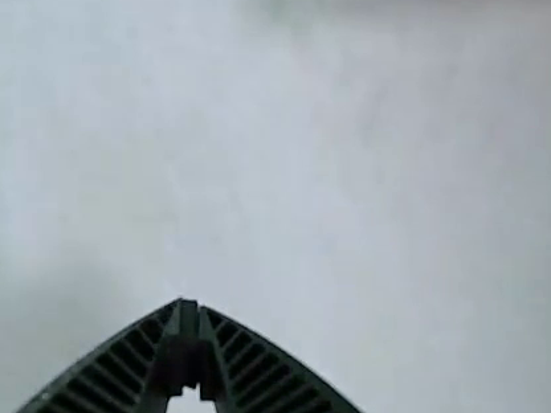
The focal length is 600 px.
The estimated depth of the spot at pixel (268,396) from the camera is 98 mm.
The distance from the camera to the spot at pixel (204,25) exceeds that to the spot at pixel (360,287) by 28 mm.
The distance from the spot at pixel (360,287) to the spot at pixel (268,396) is 90 mm.
The vector from the spot at pixel (280,338) to the spot at pixel (481,246) has a length of 67 mm.
Seen from the camera, the spot at pixel (280,338) lies at a depth of 182 mm.
The spot at pixel (178,91) lies at roughly 205 mm from the camera.
Seen from the camera, the spot at pixel (521,342) lies at a depth of 180 mm.
